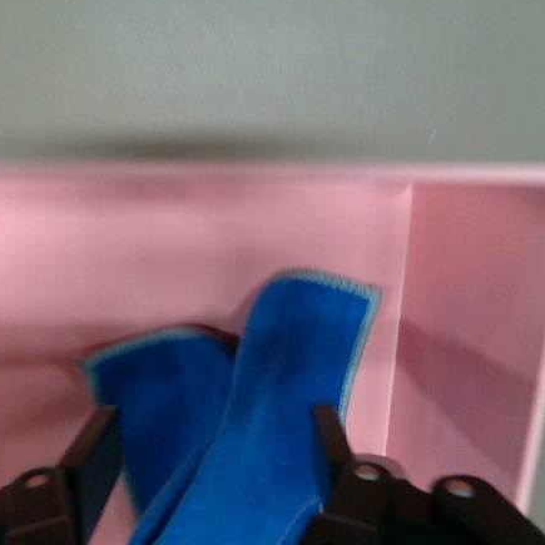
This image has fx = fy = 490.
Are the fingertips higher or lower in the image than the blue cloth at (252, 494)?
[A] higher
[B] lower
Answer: [A] higher
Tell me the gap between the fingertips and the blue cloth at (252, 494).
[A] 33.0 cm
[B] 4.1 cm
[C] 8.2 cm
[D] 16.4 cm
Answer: [B] 4.1 cm
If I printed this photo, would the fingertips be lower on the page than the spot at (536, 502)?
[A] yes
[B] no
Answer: [B] no
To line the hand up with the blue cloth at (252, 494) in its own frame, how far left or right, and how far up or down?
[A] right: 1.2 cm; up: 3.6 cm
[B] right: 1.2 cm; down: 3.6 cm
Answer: [B] right: 1.2 cm; down: 3.6 cm
